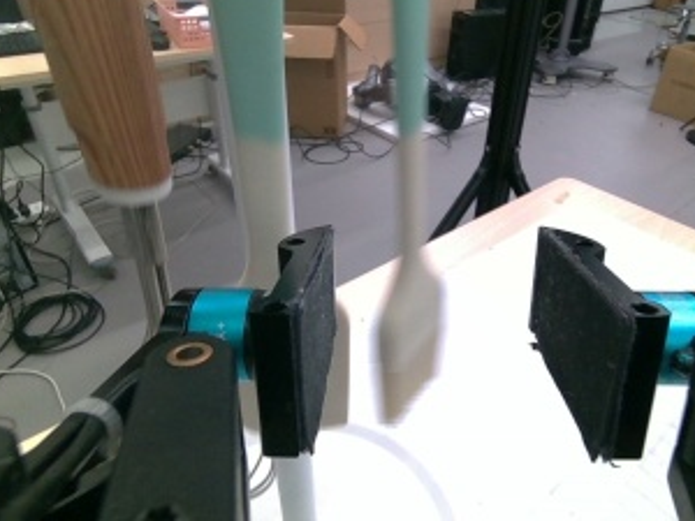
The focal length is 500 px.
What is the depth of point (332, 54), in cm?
214.1
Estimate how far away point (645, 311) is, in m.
0.075
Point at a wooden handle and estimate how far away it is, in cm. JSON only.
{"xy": [84, 10], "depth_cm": 9.9}
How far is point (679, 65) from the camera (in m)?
2.748
